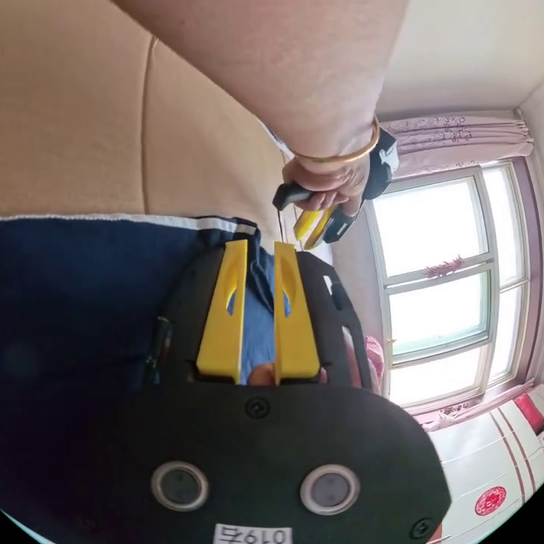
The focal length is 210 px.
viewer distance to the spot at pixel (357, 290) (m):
3.76
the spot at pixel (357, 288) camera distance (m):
3.76
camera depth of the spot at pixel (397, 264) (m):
3.74
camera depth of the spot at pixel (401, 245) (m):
3.65
